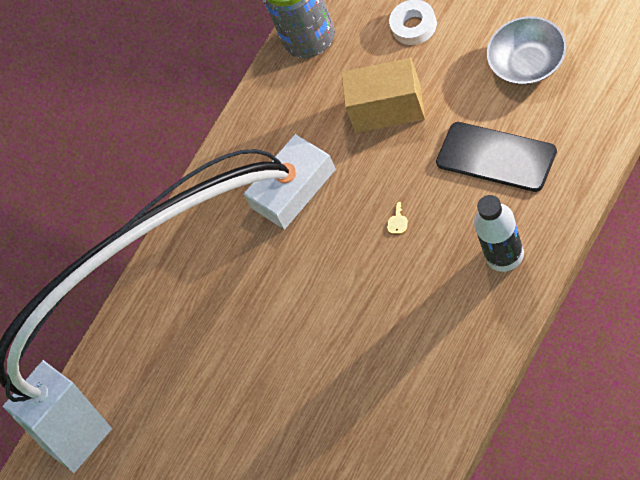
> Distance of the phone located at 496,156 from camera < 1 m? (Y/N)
N.
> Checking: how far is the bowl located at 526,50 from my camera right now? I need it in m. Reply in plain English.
The bowl located at 526,50 sits about 2.62 m away.
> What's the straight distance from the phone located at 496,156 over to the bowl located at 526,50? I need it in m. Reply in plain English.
That's roughly 0.17 m.
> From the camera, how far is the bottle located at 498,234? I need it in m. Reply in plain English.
Depth: 2.39 m.
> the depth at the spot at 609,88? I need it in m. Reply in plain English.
Depth: 2.57 m.
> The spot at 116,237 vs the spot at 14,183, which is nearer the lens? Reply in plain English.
The spot at 116,237, it seems.
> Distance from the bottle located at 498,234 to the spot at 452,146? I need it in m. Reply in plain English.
Somewhere around 0.22 m.
